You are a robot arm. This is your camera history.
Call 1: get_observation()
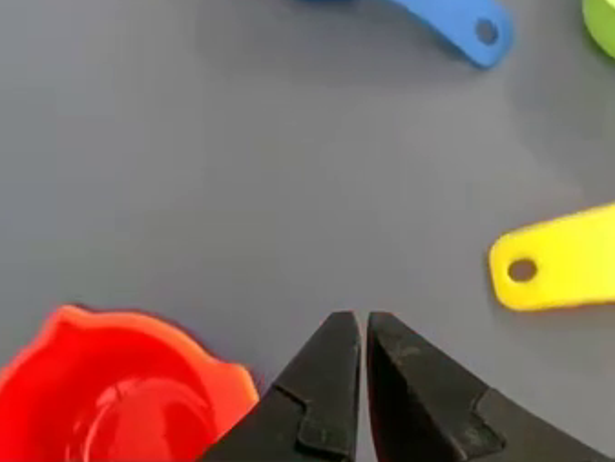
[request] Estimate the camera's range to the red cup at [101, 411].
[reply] That's 195 mm.
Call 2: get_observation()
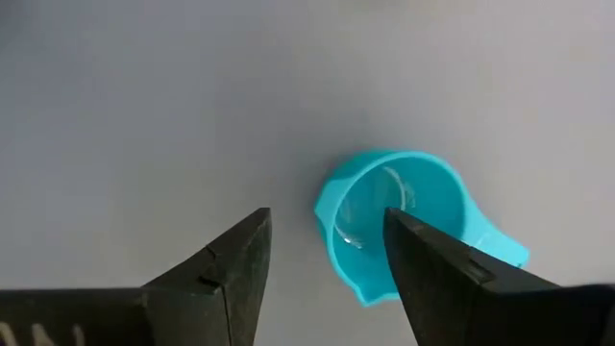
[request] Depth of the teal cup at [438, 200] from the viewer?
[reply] About 163 mm.
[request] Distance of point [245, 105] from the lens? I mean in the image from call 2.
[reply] It's roughly 162 mm from the lens.
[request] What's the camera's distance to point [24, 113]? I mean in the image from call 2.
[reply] It's roughly 142 mm from the lens.
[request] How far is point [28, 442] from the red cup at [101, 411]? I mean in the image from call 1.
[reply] Around 23 mm, point to point.
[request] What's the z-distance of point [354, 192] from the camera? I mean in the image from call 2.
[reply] Around 179 mm.
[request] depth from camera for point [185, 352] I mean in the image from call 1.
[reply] 172 mm or so.
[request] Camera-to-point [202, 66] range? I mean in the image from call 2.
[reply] Roughly 154 mm.
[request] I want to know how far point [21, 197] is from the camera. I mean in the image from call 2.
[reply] 149 mm or so.
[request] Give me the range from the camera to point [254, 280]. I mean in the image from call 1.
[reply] It's 241 mm away.
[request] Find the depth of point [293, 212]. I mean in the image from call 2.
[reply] Depth: 179 mm.
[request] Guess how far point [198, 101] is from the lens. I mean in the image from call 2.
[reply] 157 mm, roughly.
